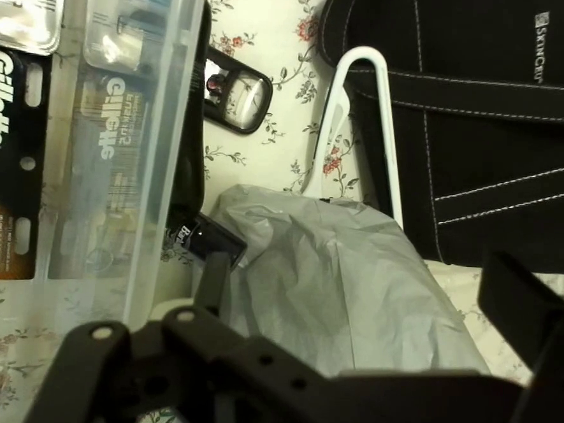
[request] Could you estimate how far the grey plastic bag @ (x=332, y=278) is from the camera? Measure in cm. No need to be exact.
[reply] 35
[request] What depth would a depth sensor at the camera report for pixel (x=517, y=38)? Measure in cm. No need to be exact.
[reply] 40
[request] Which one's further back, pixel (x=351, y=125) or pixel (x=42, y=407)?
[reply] pixel (x=351, y=125)
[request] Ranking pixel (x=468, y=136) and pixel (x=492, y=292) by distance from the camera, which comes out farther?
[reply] pixel (x=468, y=136)
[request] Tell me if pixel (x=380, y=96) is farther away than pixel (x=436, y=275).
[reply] no
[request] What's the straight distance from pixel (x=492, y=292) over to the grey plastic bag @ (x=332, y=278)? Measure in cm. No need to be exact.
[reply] 19
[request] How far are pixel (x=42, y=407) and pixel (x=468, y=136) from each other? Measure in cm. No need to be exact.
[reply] 44
